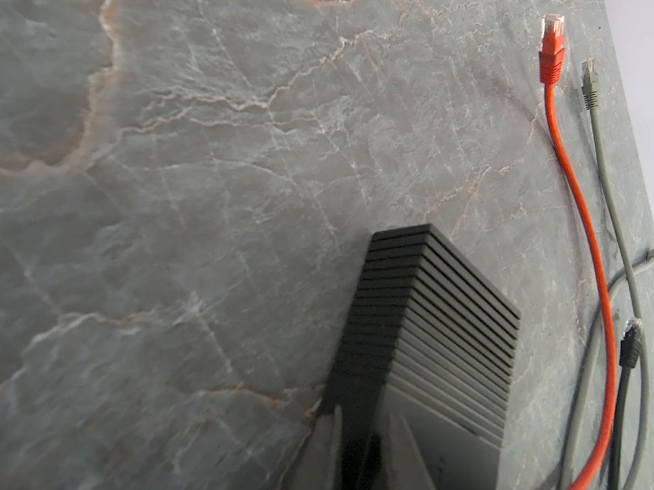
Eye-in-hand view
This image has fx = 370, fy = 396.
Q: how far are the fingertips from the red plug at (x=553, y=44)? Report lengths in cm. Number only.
25.8
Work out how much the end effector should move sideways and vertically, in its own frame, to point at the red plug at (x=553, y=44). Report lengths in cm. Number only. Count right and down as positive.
13.5, -7.9
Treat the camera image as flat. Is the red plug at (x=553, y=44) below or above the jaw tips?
above
